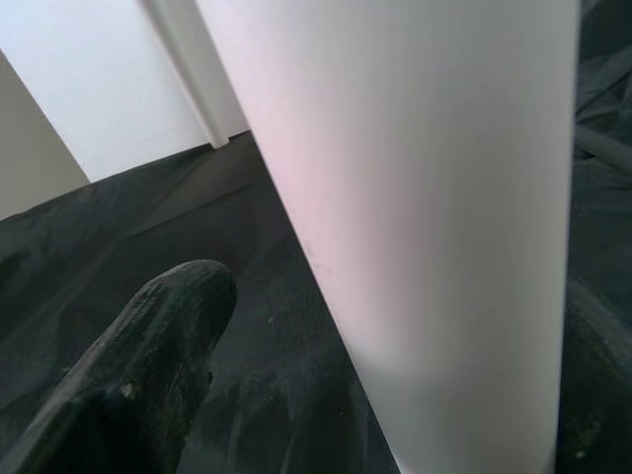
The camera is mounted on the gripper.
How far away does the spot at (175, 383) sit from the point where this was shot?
6.7 cm.
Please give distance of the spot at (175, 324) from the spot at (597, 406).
6.8 cm.
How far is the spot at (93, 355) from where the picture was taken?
6.3 cm.
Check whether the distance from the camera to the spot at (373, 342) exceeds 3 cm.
Yep.
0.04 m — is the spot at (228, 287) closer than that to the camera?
Nope.
